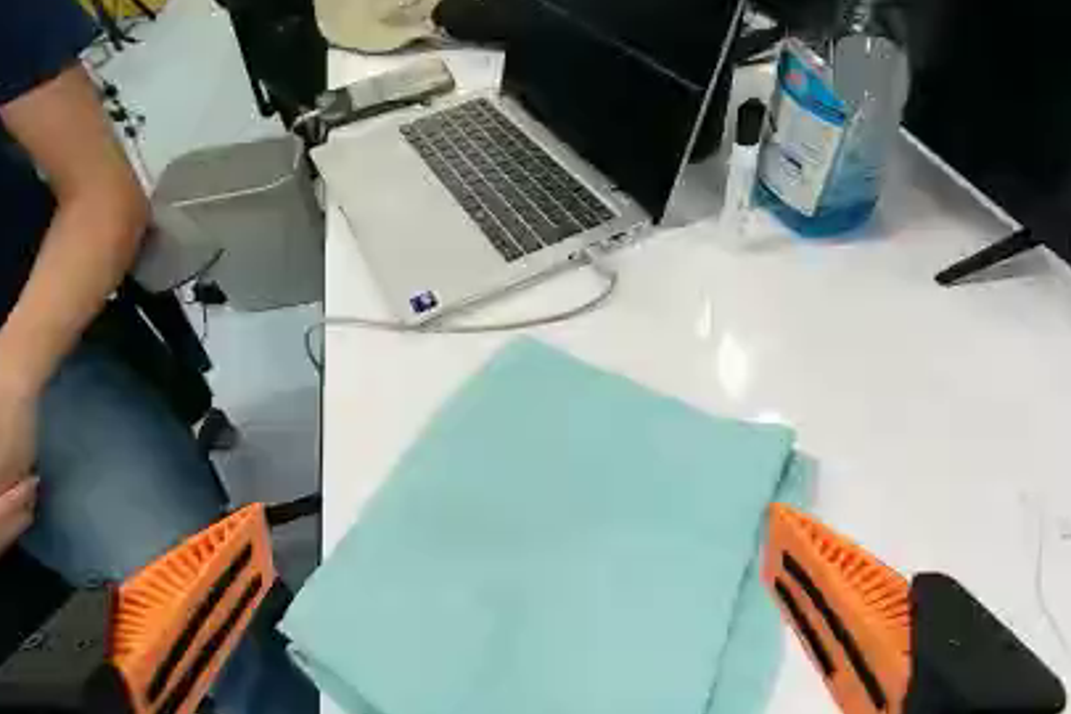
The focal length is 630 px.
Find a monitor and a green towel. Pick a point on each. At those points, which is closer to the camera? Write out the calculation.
Monitor: pixel (628, 25), depth ≈ 51.4 cm
Green towel: pixel (546, 612), depth ≈ 31.8 cm
Comparison: 31.8 < 51.4
Answer: green towel
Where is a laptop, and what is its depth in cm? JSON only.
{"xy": [469, 197], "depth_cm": 56.9}
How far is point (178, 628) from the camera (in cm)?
13.4
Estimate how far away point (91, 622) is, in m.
0.119
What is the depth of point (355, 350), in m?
0.472
